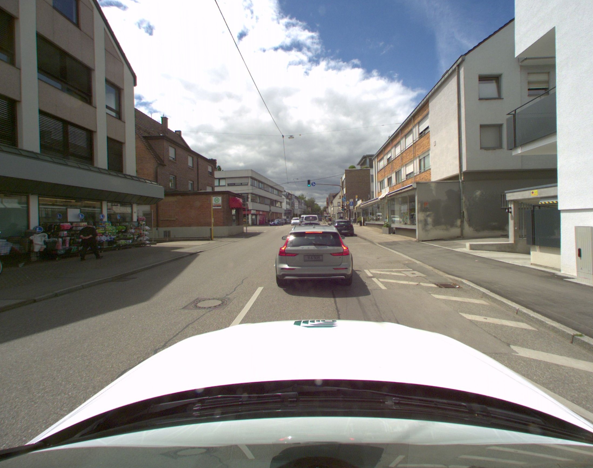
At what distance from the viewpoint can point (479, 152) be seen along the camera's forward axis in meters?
13.7

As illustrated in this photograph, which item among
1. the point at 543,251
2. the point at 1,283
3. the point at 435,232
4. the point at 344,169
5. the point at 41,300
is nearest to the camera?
the point at 41,300

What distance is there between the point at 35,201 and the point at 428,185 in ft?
59.7

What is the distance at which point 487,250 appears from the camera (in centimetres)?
1073

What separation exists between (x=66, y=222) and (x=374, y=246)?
14.7 meters

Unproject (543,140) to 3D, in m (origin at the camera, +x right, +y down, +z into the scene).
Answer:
(6.80, -2.53, 6.66)

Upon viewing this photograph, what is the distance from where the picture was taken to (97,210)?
544 inches

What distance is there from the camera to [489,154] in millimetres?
13674

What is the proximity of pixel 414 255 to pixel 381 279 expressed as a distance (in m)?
4.40

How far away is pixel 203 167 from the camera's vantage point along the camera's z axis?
35133 mm

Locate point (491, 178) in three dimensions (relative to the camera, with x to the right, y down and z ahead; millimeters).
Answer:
(11239, -3151, 14267)

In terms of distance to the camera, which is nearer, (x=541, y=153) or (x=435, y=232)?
(x=541, y=153)

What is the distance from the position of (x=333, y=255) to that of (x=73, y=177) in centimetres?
1152

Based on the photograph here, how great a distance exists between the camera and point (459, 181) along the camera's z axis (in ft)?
47.2

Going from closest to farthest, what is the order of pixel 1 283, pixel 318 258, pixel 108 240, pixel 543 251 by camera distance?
pixel 318 258 → pixel 543 251 → pixel 1 283 → pixel 108 240

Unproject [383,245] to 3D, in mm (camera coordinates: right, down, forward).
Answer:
(4906, 628, 14360)

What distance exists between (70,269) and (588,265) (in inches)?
575

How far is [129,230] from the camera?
1521 centimetres

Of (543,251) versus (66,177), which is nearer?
(543,251)

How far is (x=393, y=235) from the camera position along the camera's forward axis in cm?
1863

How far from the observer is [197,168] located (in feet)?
109

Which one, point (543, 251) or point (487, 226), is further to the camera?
point (487, 226)

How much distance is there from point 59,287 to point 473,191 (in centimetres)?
1814
